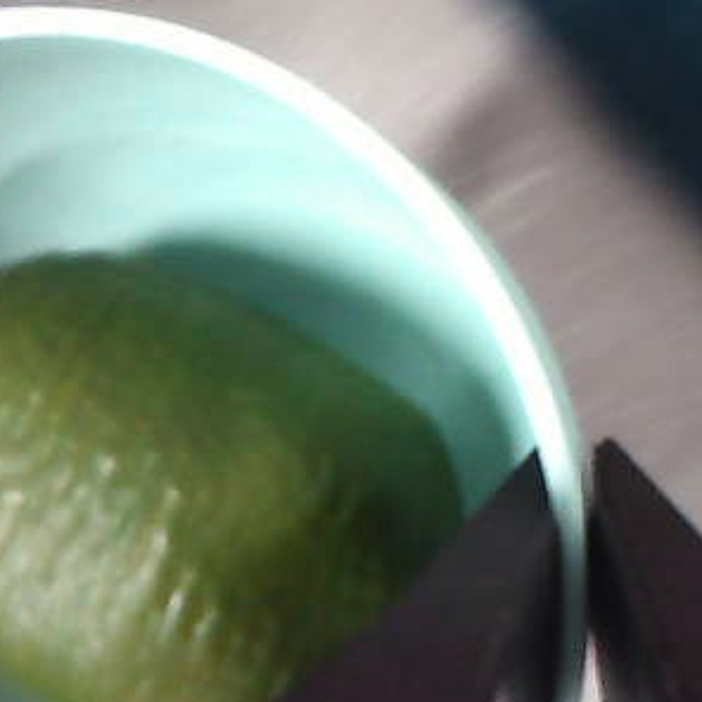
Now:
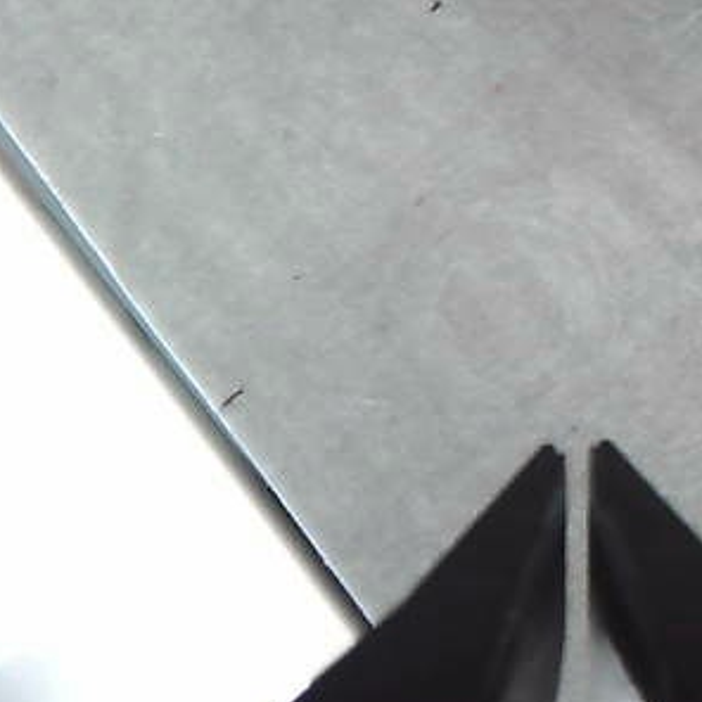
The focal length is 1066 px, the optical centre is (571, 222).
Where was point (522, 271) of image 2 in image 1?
hidden
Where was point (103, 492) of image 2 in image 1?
out of view
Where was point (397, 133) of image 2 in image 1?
hidden
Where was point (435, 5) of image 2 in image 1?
hidden
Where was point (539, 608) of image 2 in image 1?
on the gripper
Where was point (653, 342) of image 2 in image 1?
out of view
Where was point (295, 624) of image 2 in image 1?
out of view
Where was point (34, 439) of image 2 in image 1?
out of view
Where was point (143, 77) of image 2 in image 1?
out of view
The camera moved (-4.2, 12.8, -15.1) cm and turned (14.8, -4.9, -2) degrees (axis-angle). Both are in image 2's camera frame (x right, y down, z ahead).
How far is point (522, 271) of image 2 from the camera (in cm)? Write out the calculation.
Match in image 1: hidden, so can't triangulate
Depth by eye ≈ 35.8 cm
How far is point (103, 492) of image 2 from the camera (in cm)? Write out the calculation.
Match in image 1: out of view, so can't triangulate
Depth by eye ≈ 35.9 cm
